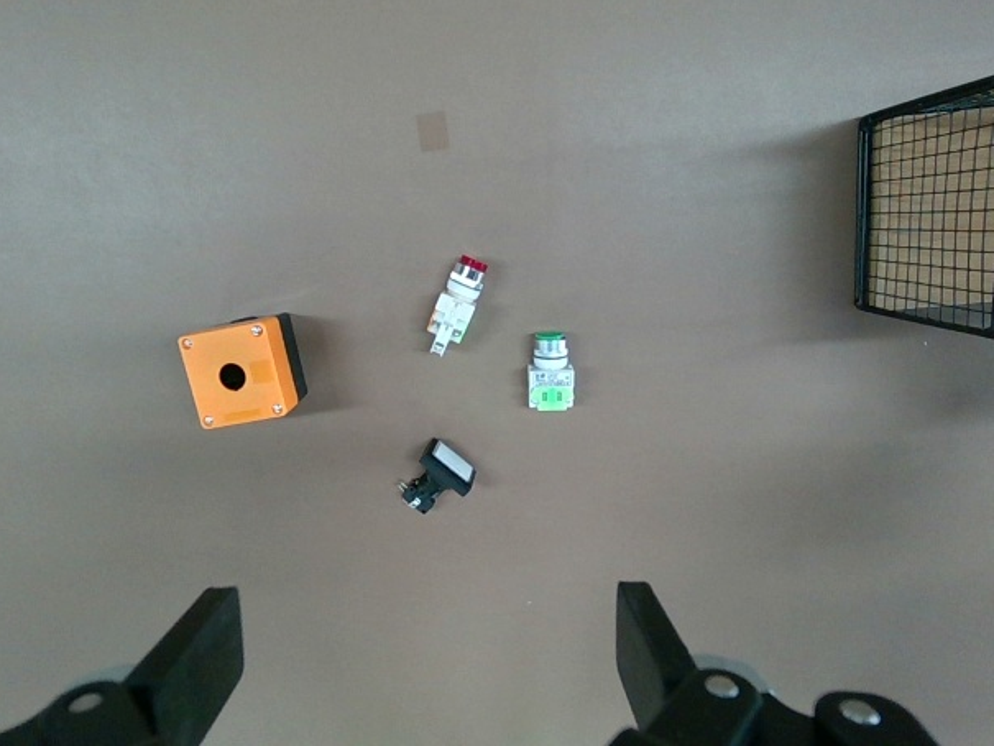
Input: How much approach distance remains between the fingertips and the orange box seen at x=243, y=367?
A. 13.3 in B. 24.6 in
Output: A
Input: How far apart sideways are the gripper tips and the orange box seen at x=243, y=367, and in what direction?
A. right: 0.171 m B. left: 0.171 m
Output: B
